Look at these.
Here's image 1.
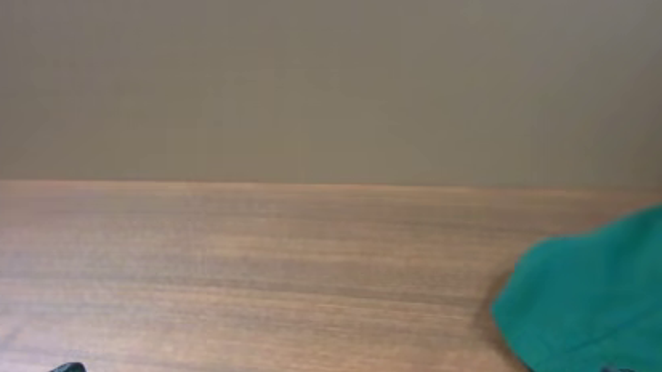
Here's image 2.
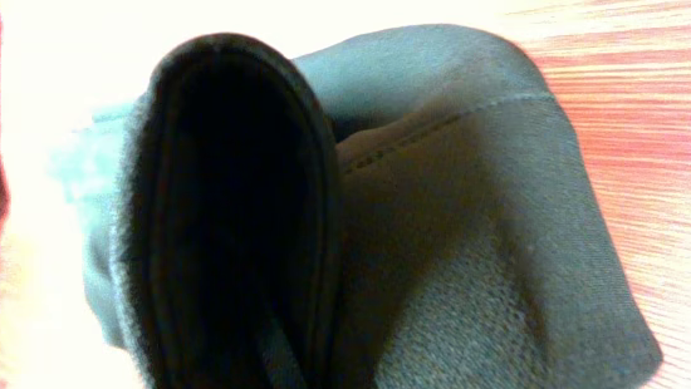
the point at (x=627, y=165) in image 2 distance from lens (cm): 18
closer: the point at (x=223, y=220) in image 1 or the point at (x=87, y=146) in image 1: point at (x=223, y=220) in image 1
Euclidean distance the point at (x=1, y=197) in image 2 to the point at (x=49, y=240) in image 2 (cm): 14
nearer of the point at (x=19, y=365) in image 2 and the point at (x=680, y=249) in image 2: point at (x=680, y=249) in image 2
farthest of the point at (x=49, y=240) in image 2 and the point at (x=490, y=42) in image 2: point at (x=49, y=240) in image 2
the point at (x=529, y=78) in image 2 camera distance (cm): 19
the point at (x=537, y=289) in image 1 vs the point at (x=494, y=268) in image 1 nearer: point at (x=537, y=289) in image 1
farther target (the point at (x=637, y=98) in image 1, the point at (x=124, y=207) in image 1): point at (x=124, y=207) in image 1
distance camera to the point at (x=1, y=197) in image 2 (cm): 53
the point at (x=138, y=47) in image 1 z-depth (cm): 64
